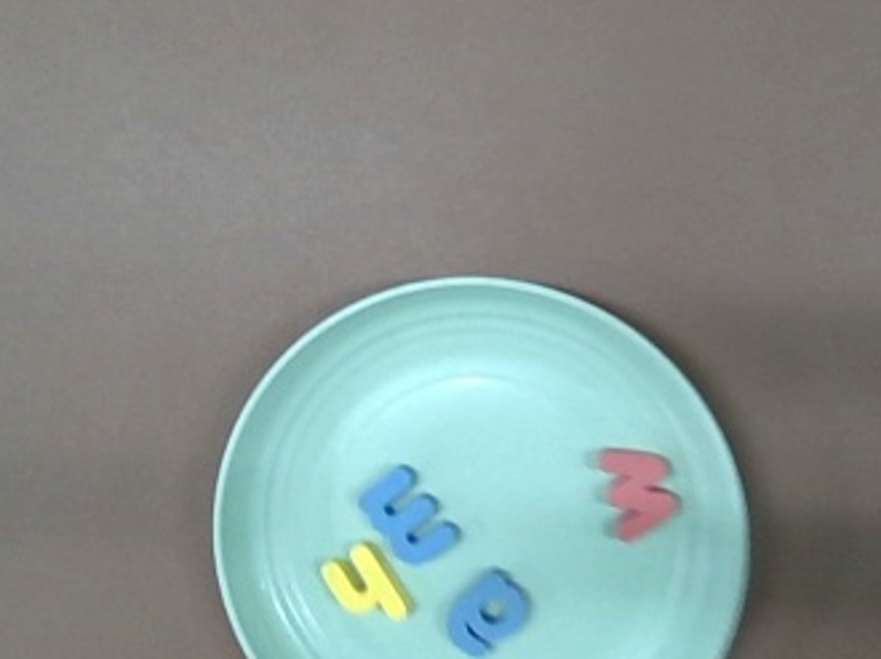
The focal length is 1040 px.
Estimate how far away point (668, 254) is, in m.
0.386
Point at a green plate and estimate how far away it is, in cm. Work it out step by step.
Location: (495, 388)
Edge pixels: (217, 538), (746, 538)
Apparent size = 746 - 217 = 529 px
Real size ≈ 19.8 cm
Distance = focal length · real size / apparent size = 1040 · 19.8 / 529 = 38.9 cm
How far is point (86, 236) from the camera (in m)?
0.415
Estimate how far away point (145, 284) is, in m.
0.414
